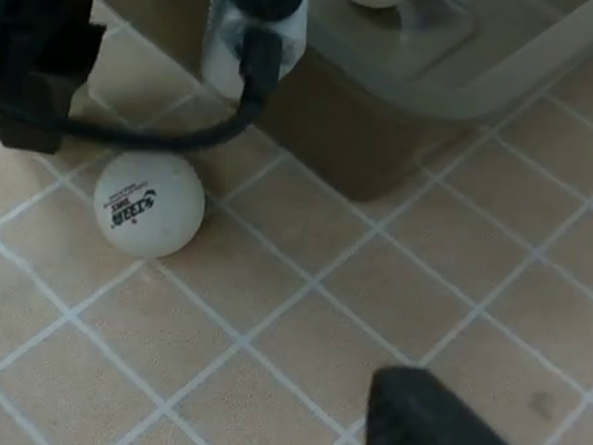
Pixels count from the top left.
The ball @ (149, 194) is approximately 3.9 cm in width.
